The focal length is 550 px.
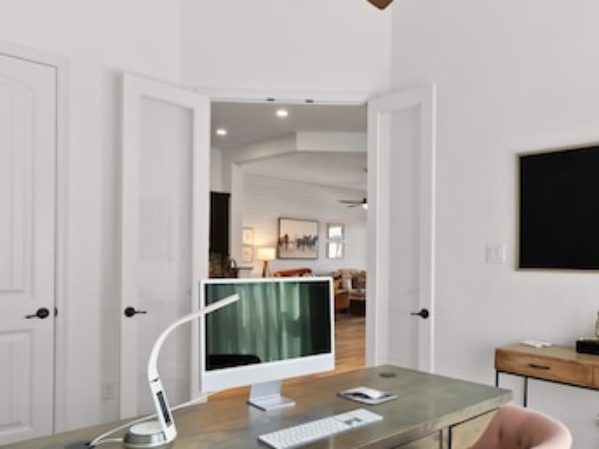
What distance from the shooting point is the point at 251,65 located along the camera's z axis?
13.4 feet

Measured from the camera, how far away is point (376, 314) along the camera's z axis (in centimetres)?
382

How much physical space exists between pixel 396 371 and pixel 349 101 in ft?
7.42

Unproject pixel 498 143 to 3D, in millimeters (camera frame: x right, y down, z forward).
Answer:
(1202, -489, 3176)

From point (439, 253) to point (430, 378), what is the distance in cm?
140

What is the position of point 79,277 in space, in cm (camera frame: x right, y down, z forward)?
(-132, 34, 369)

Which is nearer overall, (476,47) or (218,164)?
(476,47)

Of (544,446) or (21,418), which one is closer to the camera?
(544,446)

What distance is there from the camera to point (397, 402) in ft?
6.13

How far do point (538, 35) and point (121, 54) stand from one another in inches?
105

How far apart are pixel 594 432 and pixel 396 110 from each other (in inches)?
94.4

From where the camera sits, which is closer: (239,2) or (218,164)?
(239,2)

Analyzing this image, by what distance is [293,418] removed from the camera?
5.72 feet

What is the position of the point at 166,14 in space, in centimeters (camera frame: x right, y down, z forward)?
(-88, -145, 412)

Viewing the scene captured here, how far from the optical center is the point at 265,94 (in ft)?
13.3

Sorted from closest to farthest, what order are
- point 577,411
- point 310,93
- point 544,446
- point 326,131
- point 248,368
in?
point 544,446 < point 248,368 < point 577,411 < point 310,93 < point 326,131

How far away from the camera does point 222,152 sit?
9.04 m

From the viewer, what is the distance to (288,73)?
403 centimetres

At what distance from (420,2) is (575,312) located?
2.32 meters

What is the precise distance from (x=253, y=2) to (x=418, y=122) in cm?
147

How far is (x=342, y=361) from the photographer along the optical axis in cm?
640

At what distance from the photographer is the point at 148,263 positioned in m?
3.85

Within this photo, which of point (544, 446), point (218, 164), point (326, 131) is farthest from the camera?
point (218, 164)
